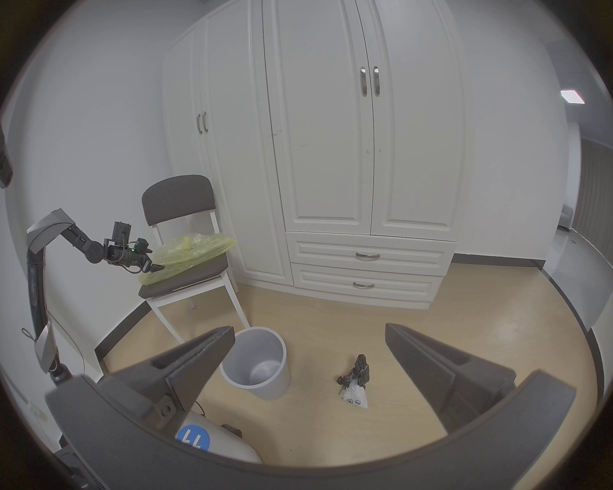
please estimate depth for the point at 205,262
1: 1.106 m
2: 0.599 m
3: 0.325 m
=> 2
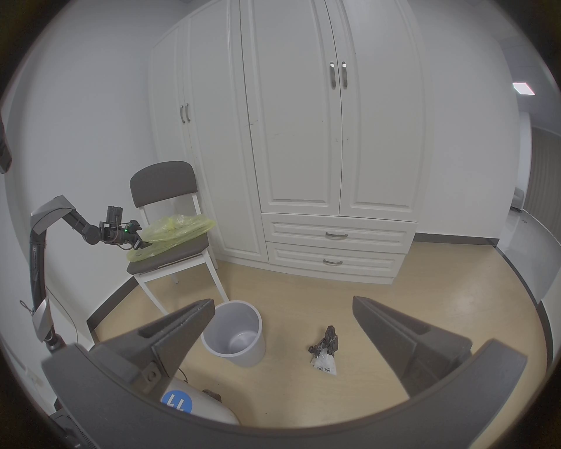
please estimate depth for the point at 293,246
1: 3.901 m
2: 0.854 m
3: 1.826 m
=> 2
